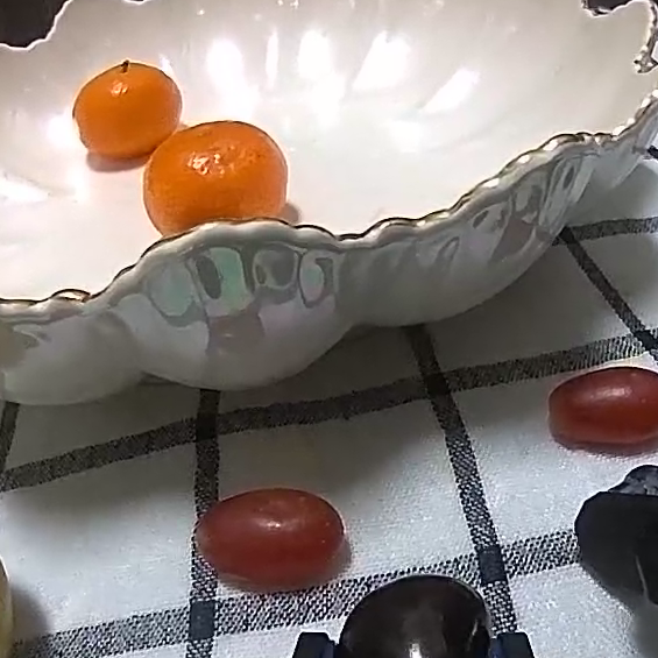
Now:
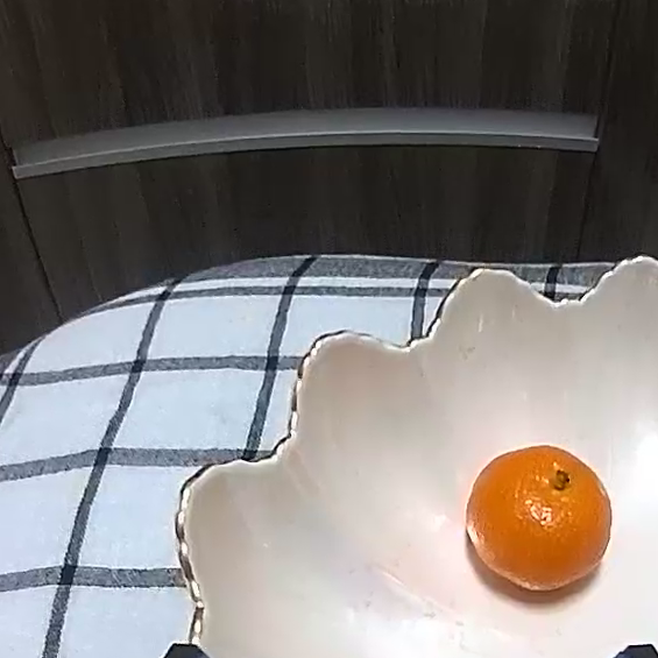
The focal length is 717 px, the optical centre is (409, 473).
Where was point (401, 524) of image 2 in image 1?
[33, 152]
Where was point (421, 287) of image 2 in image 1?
hidden
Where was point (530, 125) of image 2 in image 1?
hidden
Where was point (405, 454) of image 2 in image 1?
[34, 110]
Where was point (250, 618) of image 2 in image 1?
out of view
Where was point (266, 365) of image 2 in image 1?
out of view
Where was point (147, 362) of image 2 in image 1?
out of view
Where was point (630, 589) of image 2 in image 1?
hidden
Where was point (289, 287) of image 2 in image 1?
hidden
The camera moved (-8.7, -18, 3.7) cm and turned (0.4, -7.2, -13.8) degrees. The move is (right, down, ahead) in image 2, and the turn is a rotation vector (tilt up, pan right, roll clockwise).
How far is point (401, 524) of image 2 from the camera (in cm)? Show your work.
Match in image 1: (33, 152)
Lens distortion: too large to triangulate
Estimated depth ≈ 22.9 cm
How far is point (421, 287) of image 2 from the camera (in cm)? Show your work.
Match in image 1: hidden, so can't triangulate
Estimated depth ≈ 33.6 cm
